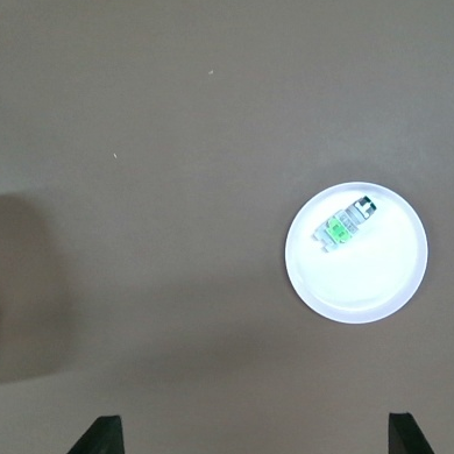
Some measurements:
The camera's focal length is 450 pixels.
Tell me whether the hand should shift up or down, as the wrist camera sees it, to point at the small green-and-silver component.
up
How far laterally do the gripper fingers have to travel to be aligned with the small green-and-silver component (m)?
right: 0.081
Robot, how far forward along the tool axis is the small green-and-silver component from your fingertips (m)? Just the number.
0.414
